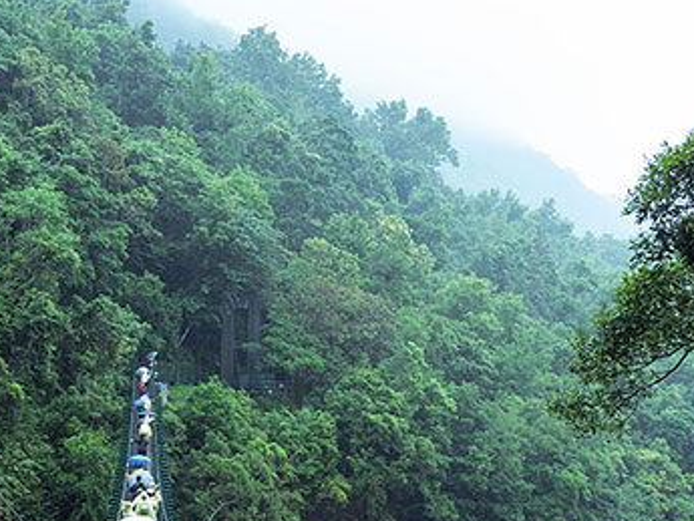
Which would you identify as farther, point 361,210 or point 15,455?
point 361,210

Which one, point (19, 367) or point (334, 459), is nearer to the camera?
point (19, 367)

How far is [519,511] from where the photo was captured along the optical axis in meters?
27.2

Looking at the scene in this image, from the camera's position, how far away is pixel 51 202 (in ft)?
77.8

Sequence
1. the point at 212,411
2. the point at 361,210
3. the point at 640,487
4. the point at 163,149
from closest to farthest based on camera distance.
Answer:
the point at 212,411, the point at 640,487, the point at 163,149, the point at 361,210

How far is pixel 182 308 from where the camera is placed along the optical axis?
33.8 metres

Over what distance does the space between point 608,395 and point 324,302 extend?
20848 millimetres

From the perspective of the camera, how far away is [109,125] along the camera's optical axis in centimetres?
3442

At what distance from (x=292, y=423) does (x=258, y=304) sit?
9612 mm

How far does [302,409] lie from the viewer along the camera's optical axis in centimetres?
2849

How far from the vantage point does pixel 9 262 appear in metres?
22.1

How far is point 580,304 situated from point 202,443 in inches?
1033

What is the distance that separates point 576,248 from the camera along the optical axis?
225 feet

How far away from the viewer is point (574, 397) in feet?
40.7

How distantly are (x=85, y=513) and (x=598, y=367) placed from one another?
11.2m

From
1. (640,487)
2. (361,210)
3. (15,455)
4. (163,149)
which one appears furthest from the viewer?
(361,210)

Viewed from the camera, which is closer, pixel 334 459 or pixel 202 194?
pixel 334 459

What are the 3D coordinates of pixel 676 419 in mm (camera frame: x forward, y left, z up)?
(35651, -11132, -5581)

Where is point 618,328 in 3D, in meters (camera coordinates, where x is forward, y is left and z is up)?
(11.41, -2.93, -0.79)

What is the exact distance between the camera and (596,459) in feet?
95.3

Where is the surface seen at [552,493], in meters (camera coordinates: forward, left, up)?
(27.85, -5.57, -6.52)

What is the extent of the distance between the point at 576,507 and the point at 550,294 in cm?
2029

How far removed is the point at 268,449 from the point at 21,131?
12025 millimetres
